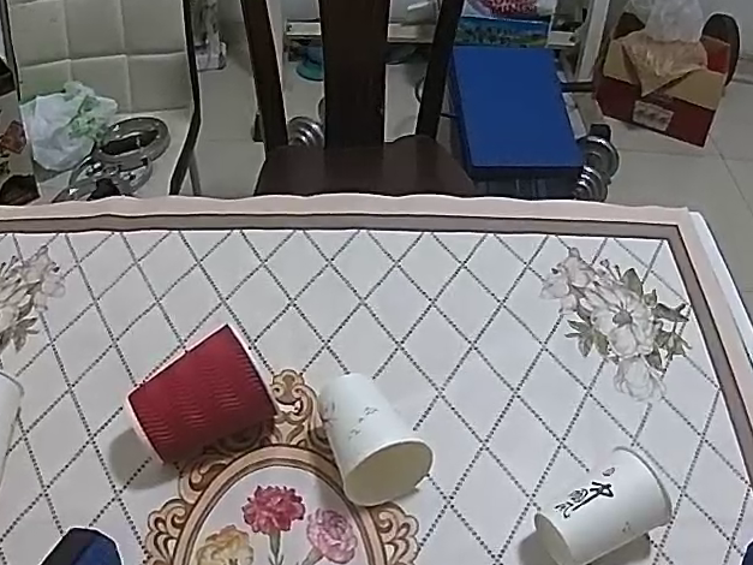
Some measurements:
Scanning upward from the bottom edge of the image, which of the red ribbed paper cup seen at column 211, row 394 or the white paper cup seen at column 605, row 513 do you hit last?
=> The red ribbed paper cup
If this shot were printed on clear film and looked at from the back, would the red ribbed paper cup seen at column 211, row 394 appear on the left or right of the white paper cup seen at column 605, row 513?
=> Right
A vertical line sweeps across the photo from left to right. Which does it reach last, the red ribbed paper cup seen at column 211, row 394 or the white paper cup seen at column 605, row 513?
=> The white paper cup
